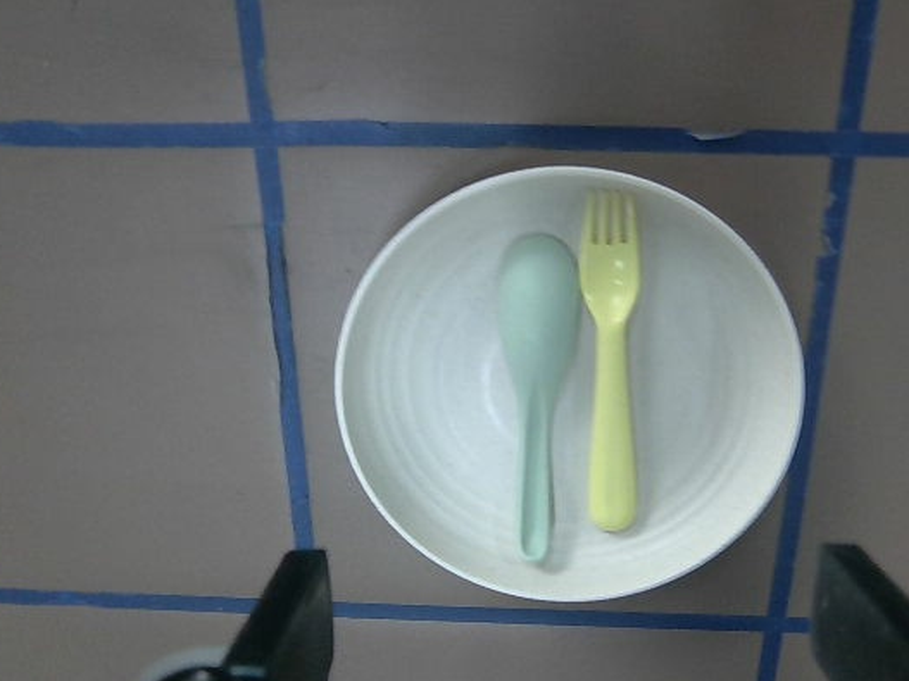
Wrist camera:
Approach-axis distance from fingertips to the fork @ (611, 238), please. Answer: It's 0.186 m.
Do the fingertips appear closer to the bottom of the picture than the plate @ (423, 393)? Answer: Yes.
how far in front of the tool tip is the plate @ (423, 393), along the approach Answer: Around 0.202 m to go.
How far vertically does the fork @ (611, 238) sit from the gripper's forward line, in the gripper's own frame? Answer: Estimate: 0.054 m up.
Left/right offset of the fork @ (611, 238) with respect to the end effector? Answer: Something like 0.025 m right.
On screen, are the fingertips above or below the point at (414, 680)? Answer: The fingertips appear above the point at (414, 680) in the camera image.
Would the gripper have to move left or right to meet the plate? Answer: The answer is left.
